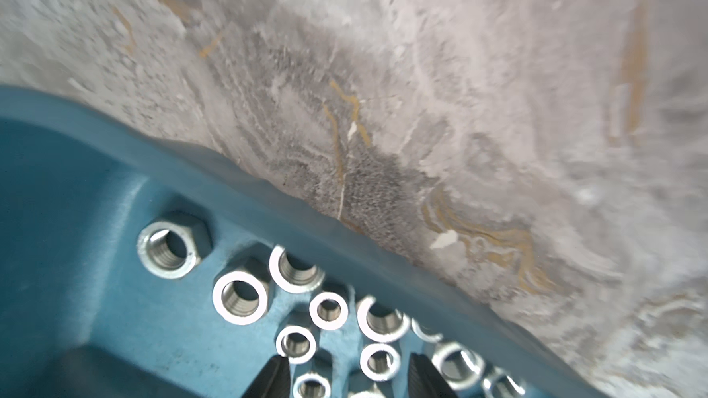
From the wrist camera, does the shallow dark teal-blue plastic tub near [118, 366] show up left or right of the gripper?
left
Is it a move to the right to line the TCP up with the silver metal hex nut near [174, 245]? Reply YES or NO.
NO.
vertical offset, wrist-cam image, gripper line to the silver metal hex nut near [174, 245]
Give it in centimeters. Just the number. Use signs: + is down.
-2.4
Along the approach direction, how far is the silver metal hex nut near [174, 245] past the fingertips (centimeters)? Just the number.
3.7
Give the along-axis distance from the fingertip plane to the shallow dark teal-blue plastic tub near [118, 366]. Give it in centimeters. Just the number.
2.4
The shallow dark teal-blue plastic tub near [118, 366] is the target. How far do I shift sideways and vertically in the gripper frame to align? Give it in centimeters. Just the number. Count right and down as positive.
-11.6, 3.4
